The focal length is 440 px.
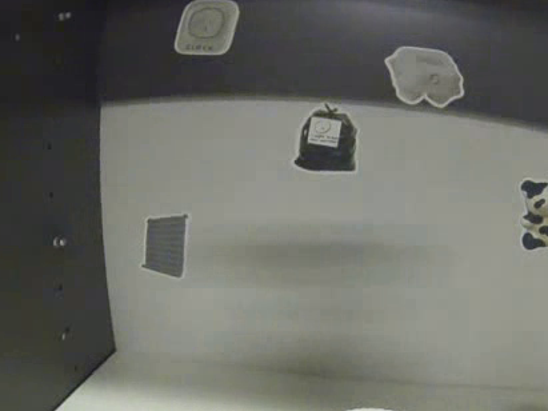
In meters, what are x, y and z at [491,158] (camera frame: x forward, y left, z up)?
(0.255, -0.140, 0.042)

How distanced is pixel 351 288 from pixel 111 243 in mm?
176

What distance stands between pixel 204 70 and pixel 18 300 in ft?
0.638

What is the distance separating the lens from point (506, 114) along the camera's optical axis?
0.816 ft

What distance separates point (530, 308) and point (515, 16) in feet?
0.777

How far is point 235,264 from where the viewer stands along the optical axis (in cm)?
28.8

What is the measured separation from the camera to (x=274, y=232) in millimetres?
281

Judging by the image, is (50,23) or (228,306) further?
(228,306)

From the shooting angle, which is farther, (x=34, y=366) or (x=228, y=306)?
(x=228, y=306)

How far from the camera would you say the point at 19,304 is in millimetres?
201

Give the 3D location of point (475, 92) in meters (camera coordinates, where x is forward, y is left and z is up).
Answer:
(0.250, -0.127, 0.090)

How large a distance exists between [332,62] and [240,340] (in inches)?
8.99

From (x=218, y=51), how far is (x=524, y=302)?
285 millimetres

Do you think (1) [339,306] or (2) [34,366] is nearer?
(2) [34,366]

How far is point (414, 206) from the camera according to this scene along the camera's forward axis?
267 millimetres

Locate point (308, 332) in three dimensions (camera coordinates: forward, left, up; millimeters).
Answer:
(288, -25, -102)

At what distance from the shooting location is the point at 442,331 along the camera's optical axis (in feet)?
0.895

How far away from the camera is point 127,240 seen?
0.965ft

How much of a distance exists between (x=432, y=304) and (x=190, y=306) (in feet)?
0.570

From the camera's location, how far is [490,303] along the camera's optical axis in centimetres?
26.6

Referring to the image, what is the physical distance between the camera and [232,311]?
0.293 m
